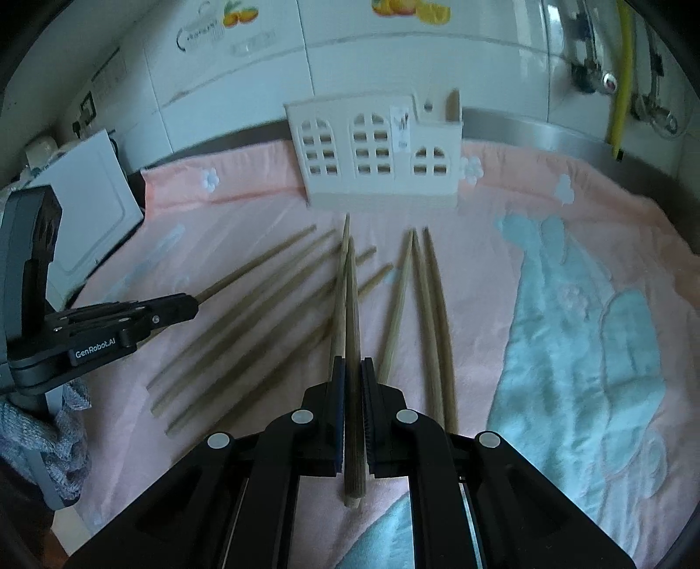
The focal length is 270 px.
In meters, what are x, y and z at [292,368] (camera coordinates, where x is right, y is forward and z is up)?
(-0.039, 0.177, -0.048)

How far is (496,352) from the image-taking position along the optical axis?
0.532 ft

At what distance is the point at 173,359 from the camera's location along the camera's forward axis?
0.633 ft

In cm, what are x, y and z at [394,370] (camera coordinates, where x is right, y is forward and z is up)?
(2.9, 16.6, -4.7)

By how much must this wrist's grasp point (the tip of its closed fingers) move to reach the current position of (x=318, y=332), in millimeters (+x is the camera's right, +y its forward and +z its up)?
(-24, 66, 11)

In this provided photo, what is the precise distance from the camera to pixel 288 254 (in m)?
0.270

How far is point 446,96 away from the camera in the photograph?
0.233 meters

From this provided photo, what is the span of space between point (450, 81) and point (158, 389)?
465 millimetres

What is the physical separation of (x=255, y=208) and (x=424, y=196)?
0.236m

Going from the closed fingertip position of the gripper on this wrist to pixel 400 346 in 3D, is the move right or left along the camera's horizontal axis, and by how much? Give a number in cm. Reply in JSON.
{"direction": "right", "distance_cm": 3.3}

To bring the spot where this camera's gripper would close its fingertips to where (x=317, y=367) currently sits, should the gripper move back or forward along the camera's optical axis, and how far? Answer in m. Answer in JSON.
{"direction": "forward", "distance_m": 0.047}

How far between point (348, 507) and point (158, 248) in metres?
0.432

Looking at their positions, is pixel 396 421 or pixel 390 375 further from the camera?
pixel 390 375

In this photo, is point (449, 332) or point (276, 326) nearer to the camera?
point (449, 332)

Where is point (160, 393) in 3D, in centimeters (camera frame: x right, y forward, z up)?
(-15.4, 17.0, -7.8)

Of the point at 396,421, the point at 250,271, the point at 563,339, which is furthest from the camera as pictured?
the point at 250,271

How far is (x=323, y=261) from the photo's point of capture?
253 millimetres

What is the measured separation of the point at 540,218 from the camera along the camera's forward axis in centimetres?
27.0

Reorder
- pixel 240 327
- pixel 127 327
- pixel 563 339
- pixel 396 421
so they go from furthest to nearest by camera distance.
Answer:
1. pixel 240 327
2. pixel 563 339
3. pixel 127 327
4. pixel 396 421

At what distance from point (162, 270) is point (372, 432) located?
1.139ft

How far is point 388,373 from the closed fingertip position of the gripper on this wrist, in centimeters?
4.5

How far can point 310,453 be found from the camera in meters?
0.067

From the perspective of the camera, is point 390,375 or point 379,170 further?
point 379,170

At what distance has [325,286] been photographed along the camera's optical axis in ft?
0.755

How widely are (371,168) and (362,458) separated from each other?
0.273 m

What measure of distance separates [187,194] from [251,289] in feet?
1.126

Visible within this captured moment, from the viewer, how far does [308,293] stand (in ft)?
0.742
